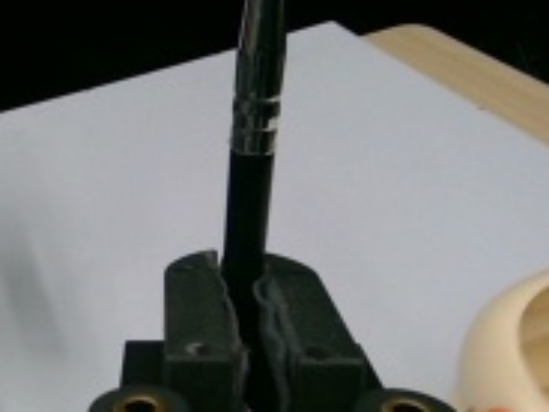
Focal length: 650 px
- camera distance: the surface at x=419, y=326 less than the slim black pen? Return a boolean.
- False
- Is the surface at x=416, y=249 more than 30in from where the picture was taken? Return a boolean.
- False
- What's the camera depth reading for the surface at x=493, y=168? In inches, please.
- 17.3in
